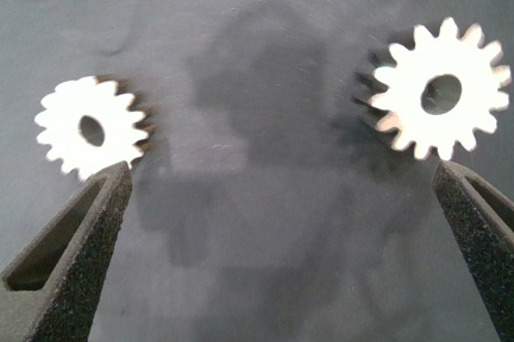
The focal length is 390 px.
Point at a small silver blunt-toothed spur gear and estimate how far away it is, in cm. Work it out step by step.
Location: (449, 58)
Endpoints: (437, 151), (442, 21)
Apparent size = √((442 - 437)² + (151 - 21)²) = 130 px
Actual size ≈ 4.6 cm
Distance = focal length × actual size / apparent size = 390 × 4.6 / 130 = 13.8 cm
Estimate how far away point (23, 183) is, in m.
0.189
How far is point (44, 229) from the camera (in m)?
0.091
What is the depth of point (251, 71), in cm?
16.8
